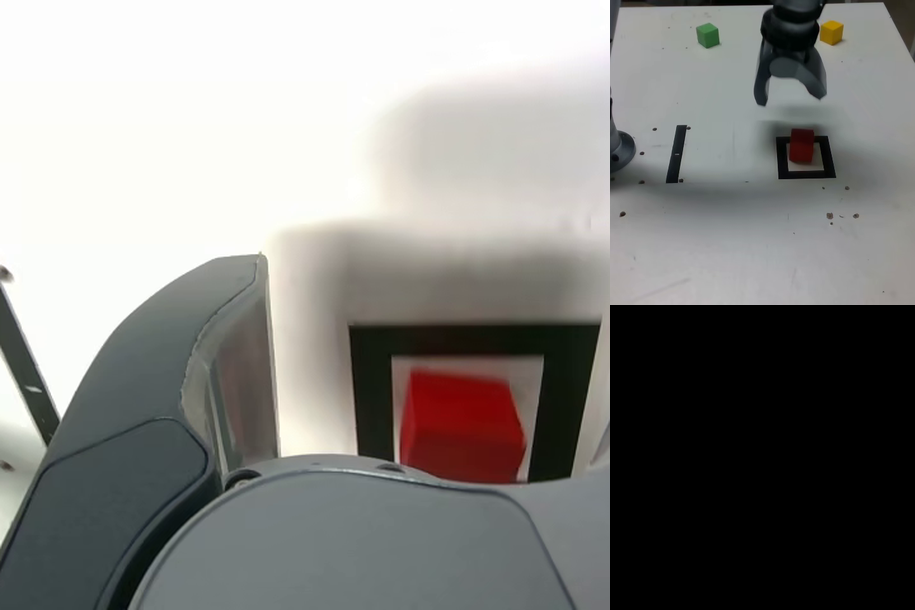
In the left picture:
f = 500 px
Estimate depth: the red cube @ <463, 424>.
196 mm
Estimate depth: the spot at <26, 478>.
310 mm
Estimate depth: the spot at <35, 428>.
285 mm
Estimate depth: the spot at <365, 334>.
220 mm
Estimate depth: the spot at <317, 348>.
227 mm
Estimate depth: the spot at <518, 193>.
183 mm
Please tell me the depth of the spot at <556, 397> as seen from the camera.
221 mm
Give me the depth of the spot at <439, 329>.
214 mm
